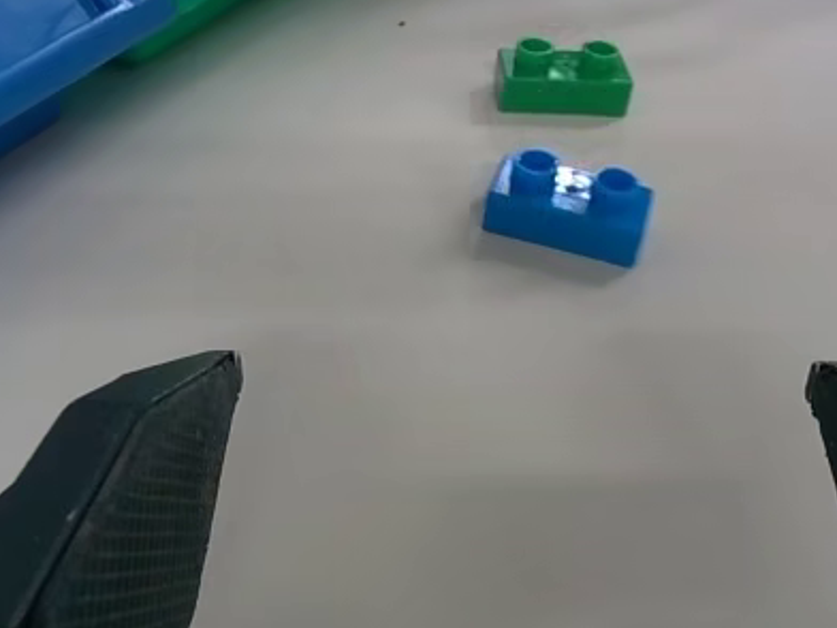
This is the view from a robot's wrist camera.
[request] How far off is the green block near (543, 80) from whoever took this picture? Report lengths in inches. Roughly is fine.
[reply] About 8 inches from the camera.
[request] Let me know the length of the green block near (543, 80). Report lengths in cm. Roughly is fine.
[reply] Estimated 3 centimetres.
